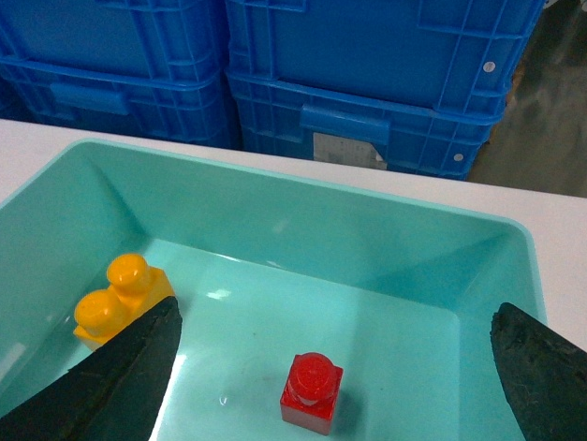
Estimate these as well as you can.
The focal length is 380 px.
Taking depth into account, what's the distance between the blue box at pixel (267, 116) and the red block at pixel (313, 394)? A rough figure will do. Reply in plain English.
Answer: Between the blue box at pixel (267, 116) and the red block at pixel (313, 394), the distance is 359 mm.
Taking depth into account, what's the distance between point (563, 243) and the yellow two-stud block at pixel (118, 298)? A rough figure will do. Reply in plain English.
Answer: Between point (563, 243) and the yellow two-stud block at pixel (118, 298), the distance is 373 mm.
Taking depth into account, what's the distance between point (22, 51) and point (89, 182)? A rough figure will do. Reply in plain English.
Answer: Between point (22, 51) and point (89, 182), the distance is 317 mm.
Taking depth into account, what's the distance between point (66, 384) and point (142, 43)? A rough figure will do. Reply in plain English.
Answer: Between point (66, 384) and point (142, 43), the distance is 430 mm.
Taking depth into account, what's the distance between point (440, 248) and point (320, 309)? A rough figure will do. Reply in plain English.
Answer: Between point (440, 248) and point (320, 309), the distance is 103 mm.
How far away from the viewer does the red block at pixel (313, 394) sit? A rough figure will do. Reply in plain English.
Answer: Seen from the camera, the red block at pixel (313, 394) lies at a depth of 199 mm.
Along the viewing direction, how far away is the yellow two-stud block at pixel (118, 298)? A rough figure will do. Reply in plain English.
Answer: The distance between the lens and the yellow two-stud block at pixel (118, 298) is 250 mm.
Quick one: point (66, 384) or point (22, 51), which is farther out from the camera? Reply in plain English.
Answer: Ranking point (22, 51) and point (66, 384) by depth, the farther comes out as point (22, 51).
